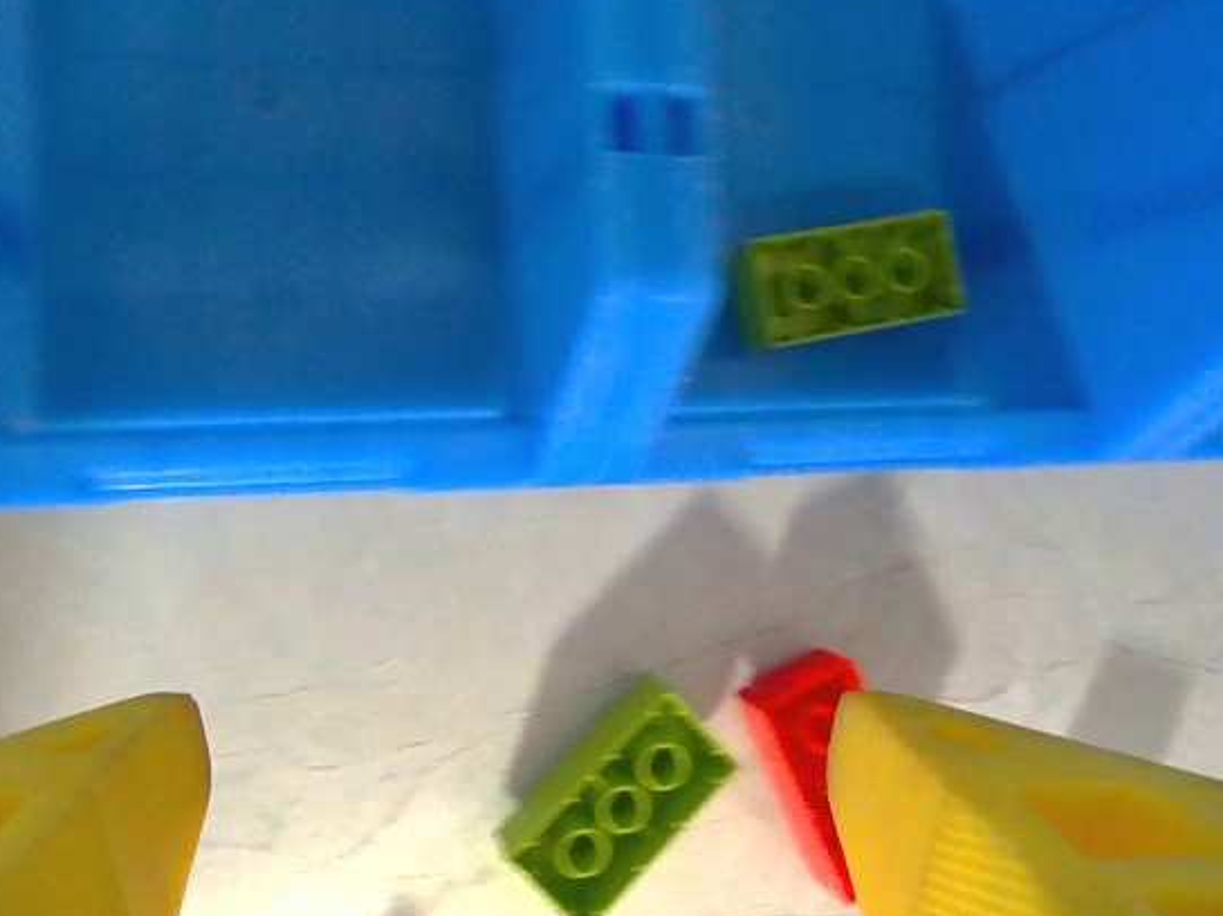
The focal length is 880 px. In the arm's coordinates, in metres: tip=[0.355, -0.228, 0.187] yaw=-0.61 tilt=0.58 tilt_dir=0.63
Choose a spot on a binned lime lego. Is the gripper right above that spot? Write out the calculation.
Binned lime lego: at (849, 279)
Going straight down, the gripper lands at: (391, 584)
Gap right in the image ~ 0.133 m
Gap up in the image ~ 0.088 m
Image right, in the arm's axes = (cos(yaw), sin(yaw)) = (cos(-0.61), sin(-0.61)) = (0.820, -0.573)
Image up, in the arm's axes = (-sin(yaw), cos(yaw)) = (0.573, 0.820)
Move = gap right * image right + gap up * image up = 0.133 * (0.820, -0.573) + 0.088 * (0.573, 0.820) = (0.159, -0.004) m
Goal = tip + move = (0.355, -0.228) + (0.159, -0.004) = (0.514, -0.232) m
Length of the move = sqrt(0.159**2 + (-0.004)**2) = 0.159 m
Lined up (within 0.02 m)? 0.159 >= 0.02, so no
